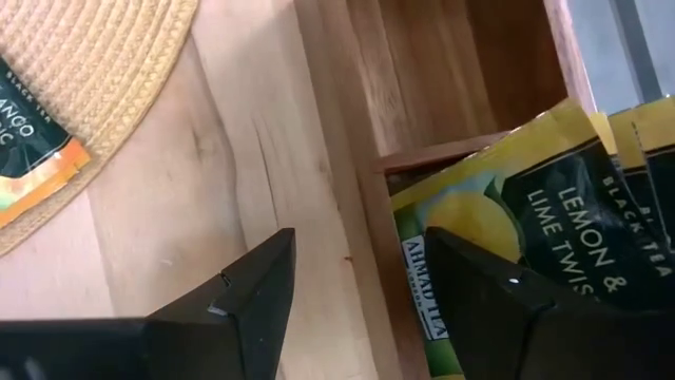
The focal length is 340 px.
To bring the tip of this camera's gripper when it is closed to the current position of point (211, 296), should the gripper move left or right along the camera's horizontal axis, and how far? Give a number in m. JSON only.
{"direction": "left", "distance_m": 0.034}

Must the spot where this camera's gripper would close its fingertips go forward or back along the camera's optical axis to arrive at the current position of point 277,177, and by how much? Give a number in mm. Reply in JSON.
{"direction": "forward", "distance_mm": 33}

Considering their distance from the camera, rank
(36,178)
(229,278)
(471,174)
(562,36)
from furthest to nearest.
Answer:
(562,36) → (36,178) → (471,174) → (229,278)

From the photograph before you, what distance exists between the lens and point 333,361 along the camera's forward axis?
0.140 metres

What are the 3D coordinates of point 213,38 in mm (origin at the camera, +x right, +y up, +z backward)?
(-51, 63, -142)

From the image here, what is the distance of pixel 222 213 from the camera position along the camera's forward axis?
13.9 cm

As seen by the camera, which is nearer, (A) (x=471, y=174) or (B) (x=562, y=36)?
(A) (x=471, y=174)

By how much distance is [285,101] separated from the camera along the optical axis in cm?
14.5

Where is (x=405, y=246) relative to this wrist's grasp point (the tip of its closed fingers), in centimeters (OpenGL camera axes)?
(1.2, 0.0, -0.3)

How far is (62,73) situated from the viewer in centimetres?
13.2

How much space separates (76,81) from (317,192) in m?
0.104

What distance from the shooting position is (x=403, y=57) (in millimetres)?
154

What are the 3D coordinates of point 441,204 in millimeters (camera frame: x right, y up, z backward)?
(33, -5, -106)

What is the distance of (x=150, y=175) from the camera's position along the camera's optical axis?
136mm

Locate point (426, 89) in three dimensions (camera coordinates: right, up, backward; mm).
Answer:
(41, 45, -154)

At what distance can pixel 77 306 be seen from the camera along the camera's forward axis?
129 millimetres

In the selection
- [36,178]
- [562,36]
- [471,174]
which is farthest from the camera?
[562,36]

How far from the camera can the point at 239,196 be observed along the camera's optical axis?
0.459 ft

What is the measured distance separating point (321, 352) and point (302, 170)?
0.075m

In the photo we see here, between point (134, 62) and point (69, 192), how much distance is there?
0.056m

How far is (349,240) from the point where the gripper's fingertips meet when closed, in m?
0.036

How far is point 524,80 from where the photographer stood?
150 mm

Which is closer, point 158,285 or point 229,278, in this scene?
point 229,278

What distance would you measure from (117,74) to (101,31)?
18 millimetres

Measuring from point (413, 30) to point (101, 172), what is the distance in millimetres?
145

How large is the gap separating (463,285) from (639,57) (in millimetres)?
1477

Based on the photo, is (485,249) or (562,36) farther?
(562,36)
